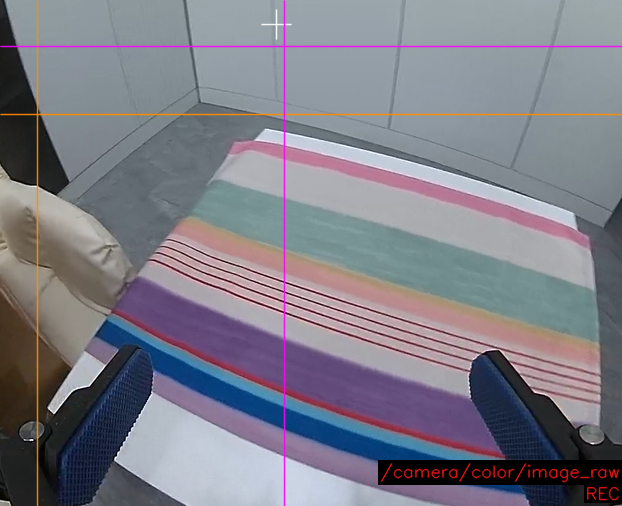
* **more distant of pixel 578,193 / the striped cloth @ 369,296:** pixel 578,193
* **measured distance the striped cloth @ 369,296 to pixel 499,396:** 32.6 cm
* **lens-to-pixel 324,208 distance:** 50.0 cm
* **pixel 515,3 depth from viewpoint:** 78.7 cm
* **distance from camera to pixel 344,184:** 53.2 cm
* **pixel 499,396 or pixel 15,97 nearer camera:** pixel 499,396
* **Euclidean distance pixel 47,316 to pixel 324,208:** 41.8 cm
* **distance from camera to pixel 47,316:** 43.5 cm
